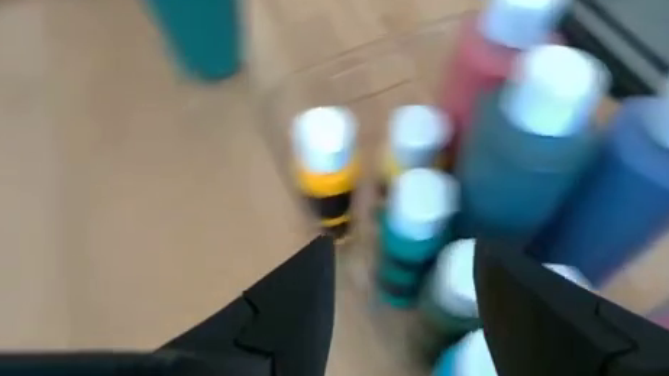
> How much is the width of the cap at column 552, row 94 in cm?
Roughly 3.3 cm
